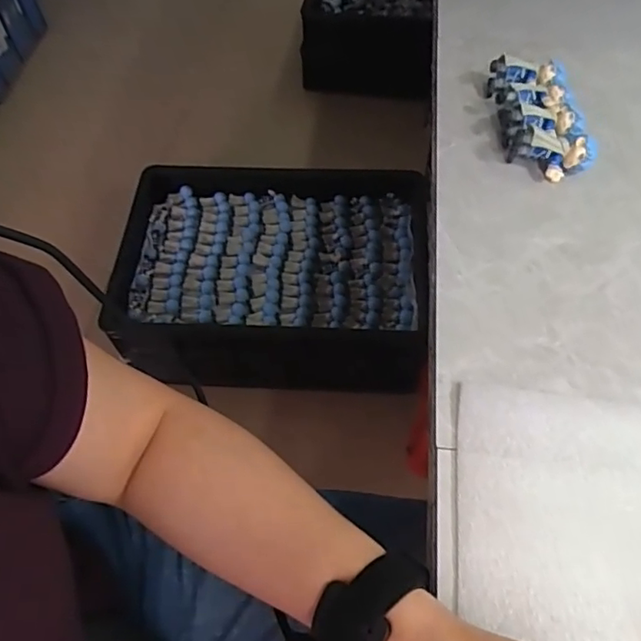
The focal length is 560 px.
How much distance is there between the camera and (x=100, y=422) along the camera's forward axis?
0.937 ft

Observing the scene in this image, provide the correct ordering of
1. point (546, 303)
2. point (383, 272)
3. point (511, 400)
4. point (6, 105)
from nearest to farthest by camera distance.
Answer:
point (511, 400)
point (546, 303)
point (383, 272)
point (6, 105)

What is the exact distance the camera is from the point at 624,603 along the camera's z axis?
283 millimetres

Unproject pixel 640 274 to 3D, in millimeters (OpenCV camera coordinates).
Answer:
(222, -32, 389)

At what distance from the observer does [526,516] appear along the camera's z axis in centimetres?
30.4

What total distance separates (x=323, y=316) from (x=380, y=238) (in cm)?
21.8

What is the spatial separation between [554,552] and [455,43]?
44.9 cm

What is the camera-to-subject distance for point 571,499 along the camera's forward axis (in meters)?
0.309

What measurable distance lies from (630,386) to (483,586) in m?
0.156

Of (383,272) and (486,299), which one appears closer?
(486,299)

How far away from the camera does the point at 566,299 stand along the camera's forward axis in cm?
38.5

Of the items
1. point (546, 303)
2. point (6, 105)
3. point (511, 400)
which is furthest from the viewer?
point (6, 105)

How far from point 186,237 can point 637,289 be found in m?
0.917

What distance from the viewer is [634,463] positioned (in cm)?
32.0

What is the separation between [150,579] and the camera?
45.7cm

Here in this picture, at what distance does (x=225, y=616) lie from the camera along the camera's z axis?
447mm

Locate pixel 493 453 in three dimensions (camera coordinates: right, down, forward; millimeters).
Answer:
(99, 77, 323)

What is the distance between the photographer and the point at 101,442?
0.951 ft

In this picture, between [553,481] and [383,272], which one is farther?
[383,272]

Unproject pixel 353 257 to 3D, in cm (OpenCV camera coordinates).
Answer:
(6.7, -12.7, 111.9)

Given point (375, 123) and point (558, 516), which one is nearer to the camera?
point (558, 516)

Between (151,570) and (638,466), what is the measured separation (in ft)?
1.213
